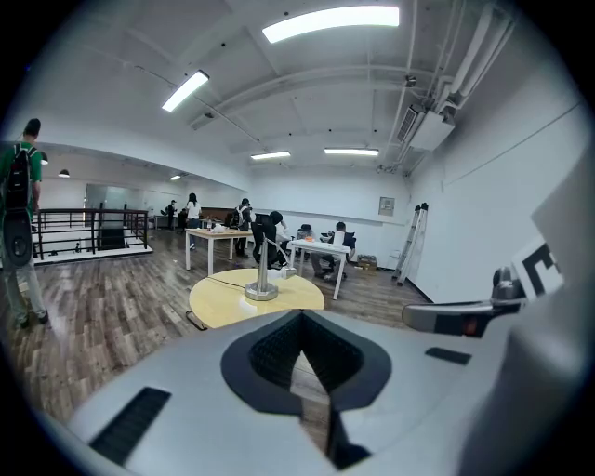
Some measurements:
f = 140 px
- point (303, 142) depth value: 352.0 centimeters
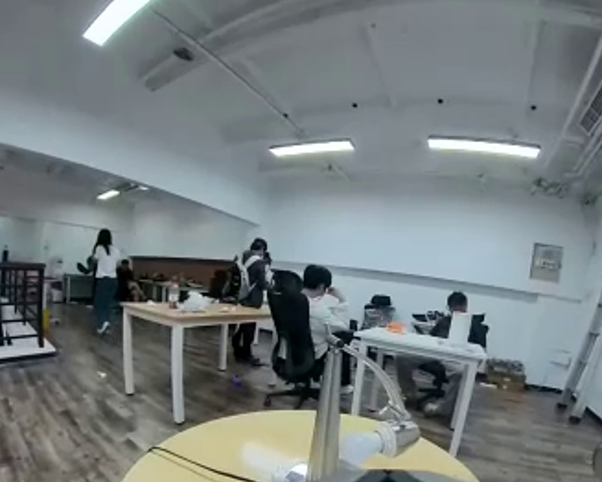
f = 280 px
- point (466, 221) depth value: 385.2 centimeters
